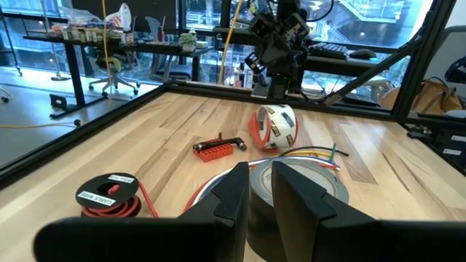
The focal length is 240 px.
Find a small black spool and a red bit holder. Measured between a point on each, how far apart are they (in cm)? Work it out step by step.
Small black spool: at (95, 199), depth: about 26.5 cm
Red bit holder: at (220, 151), depth: about 43.3 cm
Difference in the image plane: about 13.9 cm
Depth difference = 43.3 - 26.5 = 16.8 cm
Straight-line distance = sqrt(difference in the image plane^2 + depth difference^2) = sqrt(13.9^2 + 16.8^2) = 21.8 cm
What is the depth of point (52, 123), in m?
2.344
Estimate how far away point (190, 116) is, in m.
0.603
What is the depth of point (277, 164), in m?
0.099
